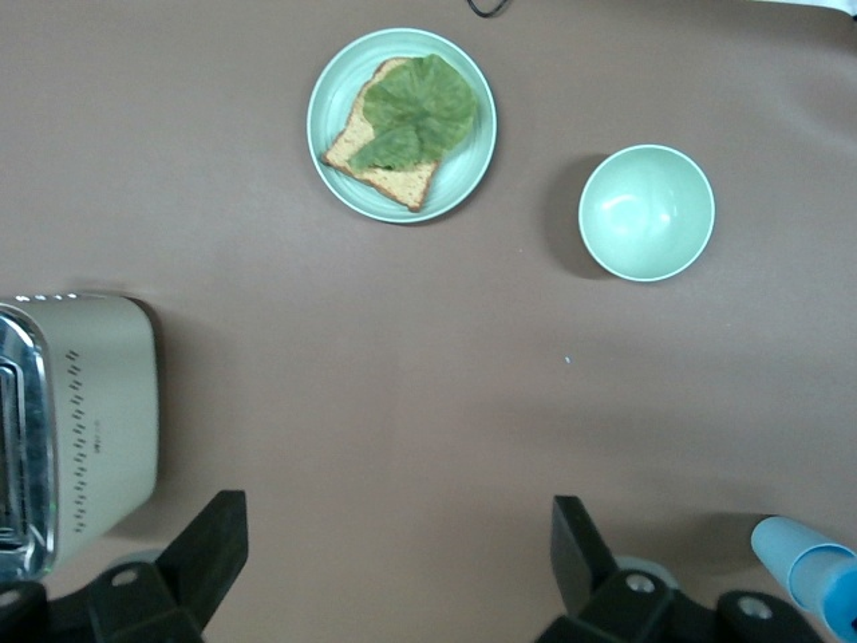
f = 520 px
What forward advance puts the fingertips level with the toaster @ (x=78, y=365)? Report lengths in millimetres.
Around 299 millimetres
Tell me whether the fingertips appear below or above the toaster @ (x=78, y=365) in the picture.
Below
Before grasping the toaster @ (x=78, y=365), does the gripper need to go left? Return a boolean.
True
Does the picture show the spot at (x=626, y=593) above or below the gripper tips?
Below
